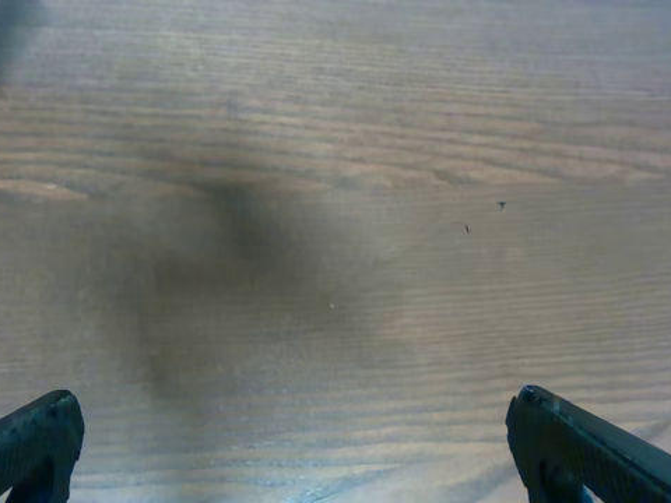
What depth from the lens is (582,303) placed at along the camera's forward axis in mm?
332

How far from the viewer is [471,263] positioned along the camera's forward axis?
32.4 cm

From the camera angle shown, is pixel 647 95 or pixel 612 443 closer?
pixel 612 443

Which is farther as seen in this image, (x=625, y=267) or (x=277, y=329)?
(x=625, y=267)

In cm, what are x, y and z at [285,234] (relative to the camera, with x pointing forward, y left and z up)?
(29.9, 3.3, 1.2)

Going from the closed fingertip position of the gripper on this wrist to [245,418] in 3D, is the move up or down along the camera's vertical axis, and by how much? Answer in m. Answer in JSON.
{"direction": "down", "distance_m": 0.061}

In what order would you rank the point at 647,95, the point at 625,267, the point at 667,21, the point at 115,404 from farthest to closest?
the point at 667,21 → the point at 647,95 → the point at 625,267 → the point at 115,404

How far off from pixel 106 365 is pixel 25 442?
0.635ft

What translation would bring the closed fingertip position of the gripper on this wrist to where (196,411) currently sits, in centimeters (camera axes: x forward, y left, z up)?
(15.4, 6.9, -5.6)

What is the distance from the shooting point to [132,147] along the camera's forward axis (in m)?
0.30

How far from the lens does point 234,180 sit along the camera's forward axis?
304 mm

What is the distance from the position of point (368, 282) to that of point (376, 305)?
16 mm

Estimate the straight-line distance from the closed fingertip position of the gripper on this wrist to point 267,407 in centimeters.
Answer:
17.6

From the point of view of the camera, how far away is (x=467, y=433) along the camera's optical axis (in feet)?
0.92

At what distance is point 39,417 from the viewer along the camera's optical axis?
75 millimetres

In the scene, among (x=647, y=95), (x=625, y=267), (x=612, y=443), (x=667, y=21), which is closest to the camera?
(x=612, y=443)

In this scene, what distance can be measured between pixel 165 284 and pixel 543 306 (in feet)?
0.83

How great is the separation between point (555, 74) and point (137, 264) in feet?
1.25

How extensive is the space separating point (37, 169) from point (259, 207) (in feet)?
0.47

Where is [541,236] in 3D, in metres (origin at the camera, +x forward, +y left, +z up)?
(0.345, -0.150, 0.011)

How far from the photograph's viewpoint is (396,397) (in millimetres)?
278

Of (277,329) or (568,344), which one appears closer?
(277,329)

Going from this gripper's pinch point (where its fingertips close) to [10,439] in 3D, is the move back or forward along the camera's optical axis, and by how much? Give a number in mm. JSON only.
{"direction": "back", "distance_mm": 28}

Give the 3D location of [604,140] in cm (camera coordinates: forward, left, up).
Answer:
(39.5, -22.3, 9.3)

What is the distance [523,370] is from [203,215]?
231 millimetres

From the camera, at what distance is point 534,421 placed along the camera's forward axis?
0.295 ft

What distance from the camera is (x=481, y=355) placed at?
0.30 m
